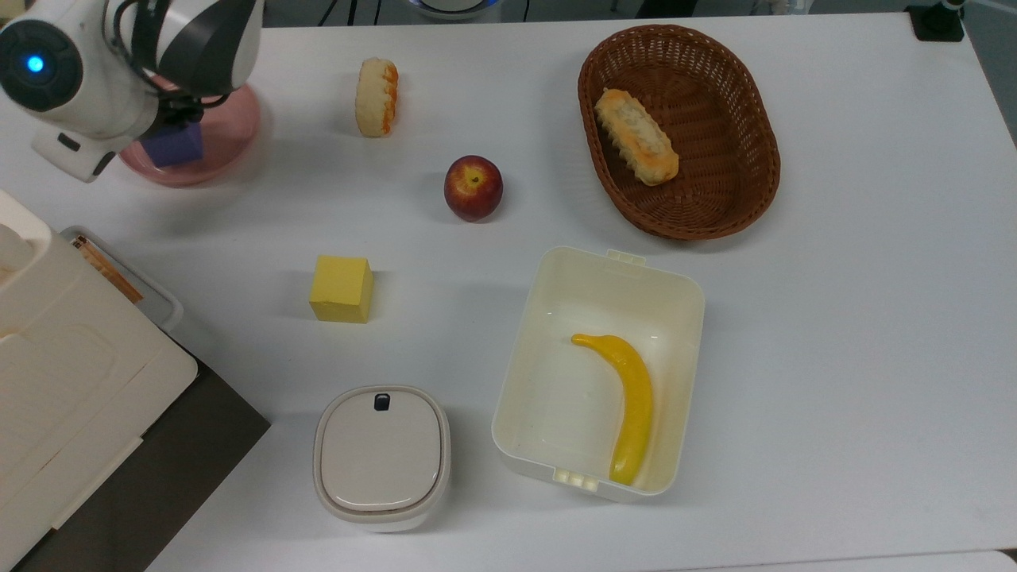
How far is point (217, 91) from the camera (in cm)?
65.7
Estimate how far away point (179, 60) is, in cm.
62.0
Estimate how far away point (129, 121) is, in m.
0.687
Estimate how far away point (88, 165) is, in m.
0.713
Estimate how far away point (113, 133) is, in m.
0.689
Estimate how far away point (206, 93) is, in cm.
65.2
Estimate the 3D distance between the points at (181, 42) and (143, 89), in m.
0.115
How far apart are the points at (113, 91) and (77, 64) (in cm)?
5.0
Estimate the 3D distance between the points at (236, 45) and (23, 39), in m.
0.158
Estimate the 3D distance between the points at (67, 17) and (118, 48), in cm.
5.9
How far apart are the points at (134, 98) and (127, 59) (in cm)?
3.8
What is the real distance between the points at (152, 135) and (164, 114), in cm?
2.8
